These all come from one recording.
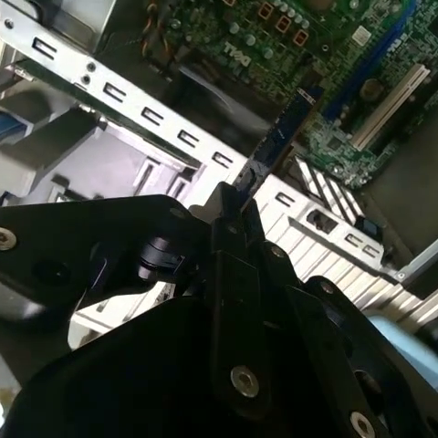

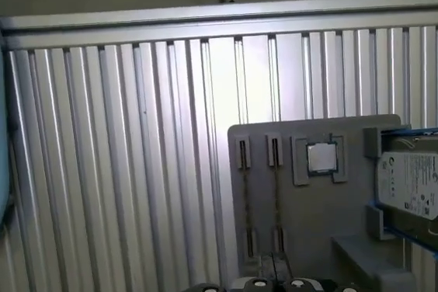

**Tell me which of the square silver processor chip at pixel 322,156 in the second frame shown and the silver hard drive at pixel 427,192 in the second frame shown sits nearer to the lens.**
The silver hard drive

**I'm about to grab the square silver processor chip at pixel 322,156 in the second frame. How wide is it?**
Approx. 1.3 inches

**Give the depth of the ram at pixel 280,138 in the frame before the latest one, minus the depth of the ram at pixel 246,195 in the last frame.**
-8.9 inches

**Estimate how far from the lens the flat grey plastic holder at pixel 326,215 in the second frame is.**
Approx. 14.6 inches

